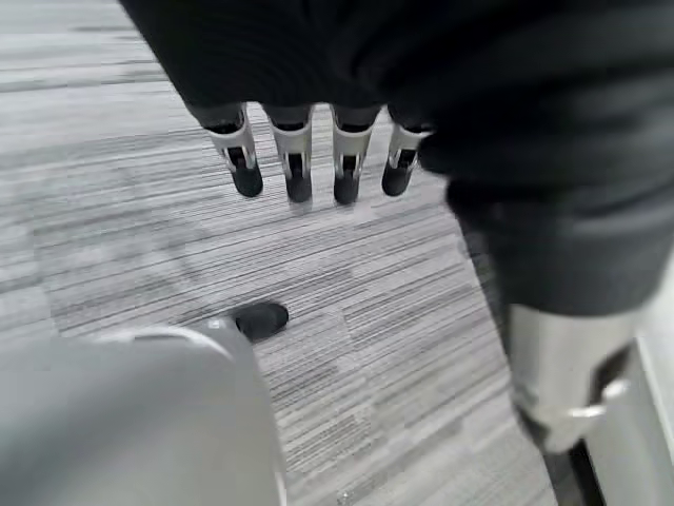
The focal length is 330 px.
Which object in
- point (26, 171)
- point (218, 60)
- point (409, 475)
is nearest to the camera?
point (218, 60)

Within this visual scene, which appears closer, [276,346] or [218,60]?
[218,60]

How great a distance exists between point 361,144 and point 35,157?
2.140 ft

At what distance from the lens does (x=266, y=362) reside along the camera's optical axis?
24.16 inches

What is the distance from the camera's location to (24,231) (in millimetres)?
507

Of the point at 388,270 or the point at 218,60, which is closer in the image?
the point at 218,60

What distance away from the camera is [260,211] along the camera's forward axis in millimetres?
647

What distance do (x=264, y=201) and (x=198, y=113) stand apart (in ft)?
1.869

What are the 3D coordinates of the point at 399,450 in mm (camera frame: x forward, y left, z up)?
(698, -115, -376)

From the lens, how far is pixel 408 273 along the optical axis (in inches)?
30.33

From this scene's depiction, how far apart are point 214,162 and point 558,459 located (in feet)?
3.684

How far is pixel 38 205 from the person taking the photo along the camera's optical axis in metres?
0.518

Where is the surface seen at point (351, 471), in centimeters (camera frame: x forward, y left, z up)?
(65.0, -1.2, -39.1)

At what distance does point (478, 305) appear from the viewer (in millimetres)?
849

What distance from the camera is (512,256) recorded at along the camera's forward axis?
60mm

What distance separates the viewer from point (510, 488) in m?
0.809

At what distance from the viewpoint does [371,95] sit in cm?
6.5

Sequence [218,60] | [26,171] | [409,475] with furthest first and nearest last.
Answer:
[409,475] → [26,171] → [218,60]

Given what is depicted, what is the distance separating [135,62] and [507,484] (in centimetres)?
120.7

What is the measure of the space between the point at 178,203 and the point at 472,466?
2.775ft

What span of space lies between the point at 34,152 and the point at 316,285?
1.687 feet

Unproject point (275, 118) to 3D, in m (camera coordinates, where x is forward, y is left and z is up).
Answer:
(0.129, 0.027, 0.060)

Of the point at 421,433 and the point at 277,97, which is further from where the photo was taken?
the point at 421,433
